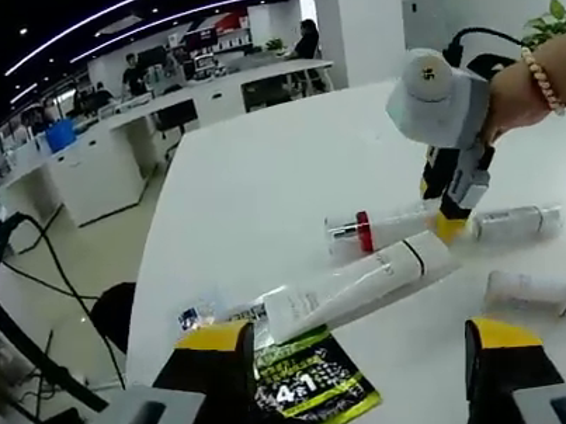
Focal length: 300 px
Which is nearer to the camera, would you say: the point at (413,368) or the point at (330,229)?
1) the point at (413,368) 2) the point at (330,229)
1
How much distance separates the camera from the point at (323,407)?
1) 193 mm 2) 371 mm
1
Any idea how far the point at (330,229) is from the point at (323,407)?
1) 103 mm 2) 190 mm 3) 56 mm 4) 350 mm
2
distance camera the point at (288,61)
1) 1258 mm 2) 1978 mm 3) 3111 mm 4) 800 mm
3
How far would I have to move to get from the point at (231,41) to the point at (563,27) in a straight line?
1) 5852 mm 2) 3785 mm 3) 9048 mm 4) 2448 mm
1
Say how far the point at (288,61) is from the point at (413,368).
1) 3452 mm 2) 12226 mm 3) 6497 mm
1
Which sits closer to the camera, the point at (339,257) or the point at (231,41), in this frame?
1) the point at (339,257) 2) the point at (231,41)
1
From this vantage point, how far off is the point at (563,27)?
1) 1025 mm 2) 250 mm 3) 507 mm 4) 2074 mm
3
